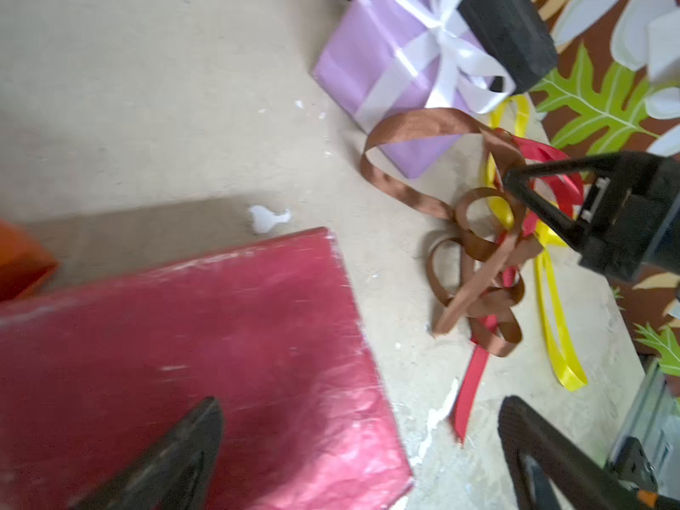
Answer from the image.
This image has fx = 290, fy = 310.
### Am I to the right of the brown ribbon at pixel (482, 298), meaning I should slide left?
No

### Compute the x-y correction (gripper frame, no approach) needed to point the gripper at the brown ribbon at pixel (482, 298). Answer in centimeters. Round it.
12 centimeters right and 9 centimeters down

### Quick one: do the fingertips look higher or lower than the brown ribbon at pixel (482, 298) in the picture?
Lower

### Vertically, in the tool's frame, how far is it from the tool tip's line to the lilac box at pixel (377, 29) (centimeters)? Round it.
13 centimeters up

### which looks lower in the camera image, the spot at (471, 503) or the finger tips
The spot at (471, 503)

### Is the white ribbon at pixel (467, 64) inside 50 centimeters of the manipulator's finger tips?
Yes

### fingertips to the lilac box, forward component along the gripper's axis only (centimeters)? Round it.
Approx. 20 centimeters

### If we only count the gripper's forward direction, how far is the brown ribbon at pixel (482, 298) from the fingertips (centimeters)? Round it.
Approx. 19 centimeters

